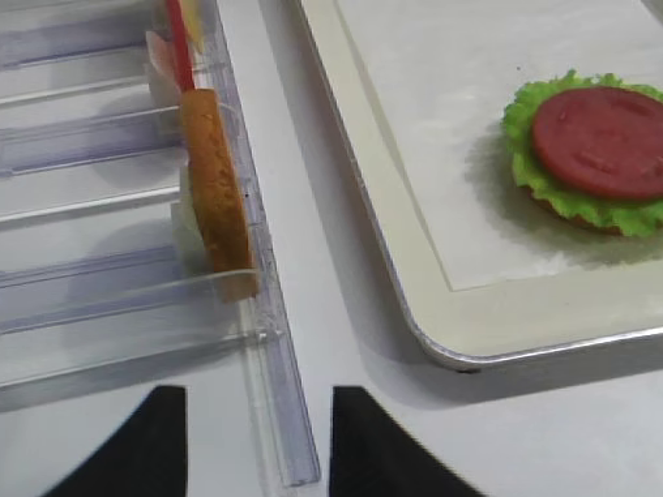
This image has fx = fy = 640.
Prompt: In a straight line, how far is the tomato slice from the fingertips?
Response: 29.8 cm

